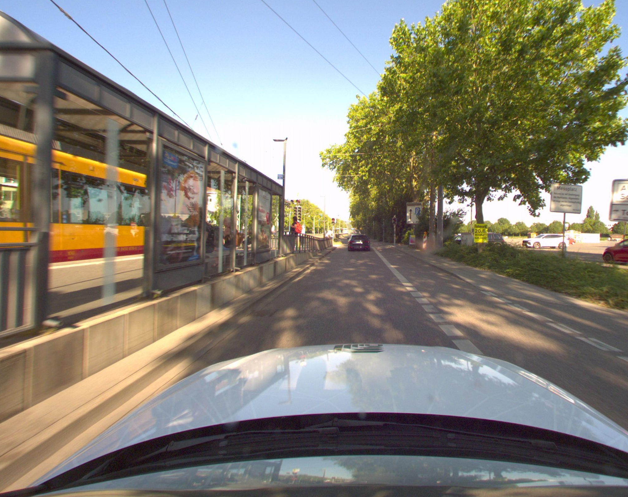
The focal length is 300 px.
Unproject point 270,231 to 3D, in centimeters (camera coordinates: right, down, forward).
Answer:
(-131, -56, 981)

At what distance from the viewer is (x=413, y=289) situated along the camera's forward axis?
811 centimetres

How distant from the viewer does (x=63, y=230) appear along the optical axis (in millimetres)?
8487

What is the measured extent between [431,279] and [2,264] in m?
9.49

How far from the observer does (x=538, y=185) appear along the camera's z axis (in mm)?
12589

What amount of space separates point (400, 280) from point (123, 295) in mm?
7445

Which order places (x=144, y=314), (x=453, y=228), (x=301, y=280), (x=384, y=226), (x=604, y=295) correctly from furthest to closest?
(x=384, y=226) > (x=453, y=228) > (x=301, y=280) > (x=604, y=295) > (x=144, y=314)

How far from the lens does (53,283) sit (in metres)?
3.16

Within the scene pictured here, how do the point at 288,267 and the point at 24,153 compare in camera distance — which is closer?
the point at 24,153

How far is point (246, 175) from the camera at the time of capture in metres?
7.71

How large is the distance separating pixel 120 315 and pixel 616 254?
72.5 ft

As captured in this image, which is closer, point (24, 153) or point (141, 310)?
point (141, 310)

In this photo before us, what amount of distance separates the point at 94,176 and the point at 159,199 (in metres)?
6.28

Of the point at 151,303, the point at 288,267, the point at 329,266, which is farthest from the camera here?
the point at 329,266

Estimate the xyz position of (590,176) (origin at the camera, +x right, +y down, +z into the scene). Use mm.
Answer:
(9408, -2400, 8886)

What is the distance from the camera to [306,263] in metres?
14.9

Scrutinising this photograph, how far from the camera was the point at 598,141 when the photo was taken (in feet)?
27.1

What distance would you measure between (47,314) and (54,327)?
13cm

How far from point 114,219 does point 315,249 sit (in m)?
16.4

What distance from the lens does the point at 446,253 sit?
1766 cm

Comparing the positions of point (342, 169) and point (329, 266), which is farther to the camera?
point (342, 169)

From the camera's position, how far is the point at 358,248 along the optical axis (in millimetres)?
23614

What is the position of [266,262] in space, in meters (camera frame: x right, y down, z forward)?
(-1.38, 0.39, 9.48)
